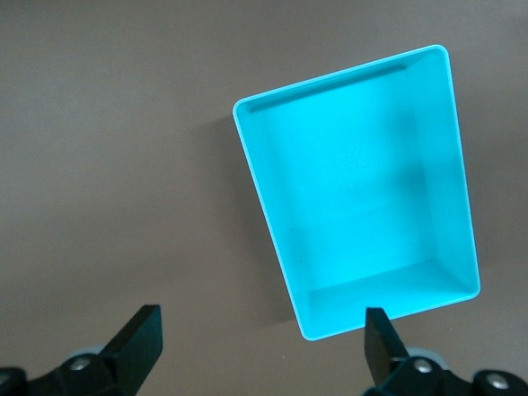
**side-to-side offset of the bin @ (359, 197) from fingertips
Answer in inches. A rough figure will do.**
4 inches to the right

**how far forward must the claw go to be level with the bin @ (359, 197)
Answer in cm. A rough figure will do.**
Roughly 33 centimeters

